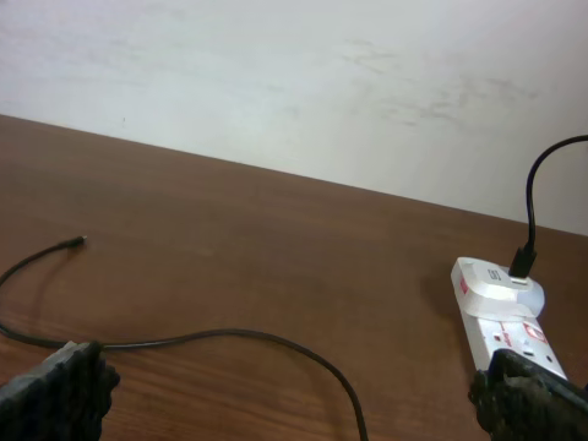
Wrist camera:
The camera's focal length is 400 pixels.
Need the camera-distance difference: point (571, 94) minus point (189, 375). Give it in centimeters.
Answer:
23.5 cm.
Report the point-to-point distance between point (546, 325) and point (37, 308). Give it in centimeters.
Answer:
47.2 cm.
Okay, point (167, 379) versus point (546, 325): which one's closer to the camera?
Answer:
Point (167, 379).
Estimate, in the real 3D scene, the distance from point (571, 94) to point (415, 217). Give it in centimeters.
Answer:
25.9 cm.
Which one is farther, camera-wise: point (203, 304) or point (415, 217)?
Answer:
Point (415, 217).
Is distance camera to point (37, 308) smaller than 60 cm? True or false?
Answer:
True.
distance point (167, 379) and point (189, 375)
Give it in centimeters.
Answer:
1.5 cm.
